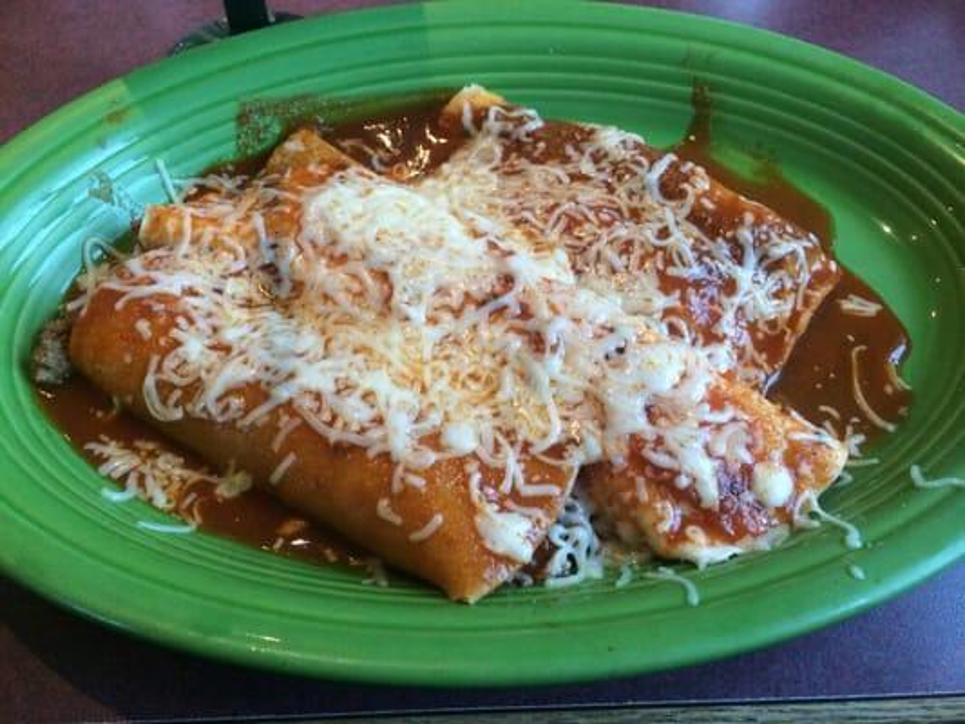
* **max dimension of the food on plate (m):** 0.250
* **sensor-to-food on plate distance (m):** 0.479
